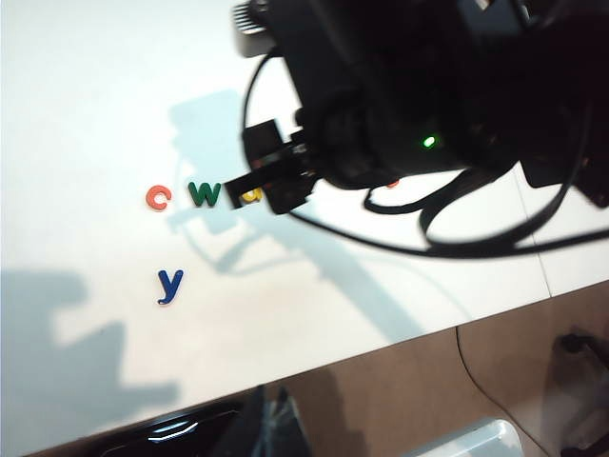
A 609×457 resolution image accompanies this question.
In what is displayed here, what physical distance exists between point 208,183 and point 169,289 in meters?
0.117

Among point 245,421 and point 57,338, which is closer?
point 245,421

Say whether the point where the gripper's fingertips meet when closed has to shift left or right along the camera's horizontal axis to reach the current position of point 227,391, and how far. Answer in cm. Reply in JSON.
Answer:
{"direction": "left", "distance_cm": 7.1}

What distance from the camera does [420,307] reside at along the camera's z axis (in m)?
0.522

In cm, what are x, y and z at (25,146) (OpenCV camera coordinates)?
(-26.0, -7.6, 39.2)

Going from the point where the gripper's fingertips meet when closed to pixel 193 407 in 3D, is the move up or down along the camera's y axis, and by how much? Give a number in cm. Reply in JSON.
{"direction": "down", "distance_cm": 12.6}

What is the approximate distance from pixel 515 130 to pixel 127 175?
1.201 feet

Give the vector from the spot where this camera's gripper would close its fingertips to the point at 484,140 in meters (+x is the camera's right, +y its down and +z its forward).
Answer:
(0.077, -0.073, 0.075)

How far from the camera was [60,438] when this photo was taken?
354 millimetres

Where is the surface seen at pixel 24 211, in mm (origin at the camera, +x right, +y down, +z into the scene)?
(-253, -16, 380)

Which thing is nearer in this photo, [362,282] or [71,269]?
[71,269]

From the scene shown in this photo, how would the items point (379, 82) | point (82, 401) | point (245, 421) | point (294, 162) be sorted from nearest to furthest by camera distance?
point (245, 421) < point (379, 82) < point (294, 162) < point (82, 401)

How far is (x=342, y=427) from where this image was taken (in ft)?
4.122

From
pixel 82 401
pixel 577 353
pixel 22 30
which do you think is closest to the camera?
pixel 82 401

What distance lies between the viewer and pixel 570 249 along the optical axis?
0.655 meters

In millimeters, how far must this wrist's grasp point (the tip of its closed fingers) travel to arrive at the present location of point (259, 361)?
352

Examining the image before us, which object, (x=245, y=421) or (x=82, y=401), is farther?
(x=82, y=401)

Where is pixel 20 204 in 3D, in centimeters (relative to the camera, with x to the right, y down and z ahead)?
(-25.6, -2.2, 38.0)

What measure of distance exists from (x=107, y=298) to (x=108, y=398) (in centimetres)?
8.5

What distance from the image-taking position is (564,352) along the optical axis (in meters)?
1.683

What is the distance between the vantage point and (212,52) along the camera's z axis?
1.608 feet

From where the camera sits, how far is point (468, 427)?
1.790 feet

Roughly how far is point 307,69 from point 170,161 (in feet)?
0.802

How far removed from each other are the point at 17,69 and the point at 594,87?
46.5cm

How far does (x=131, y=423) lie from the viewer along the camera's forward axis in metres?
0.377

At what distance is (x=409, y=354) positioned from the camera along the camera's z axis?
1.402 m
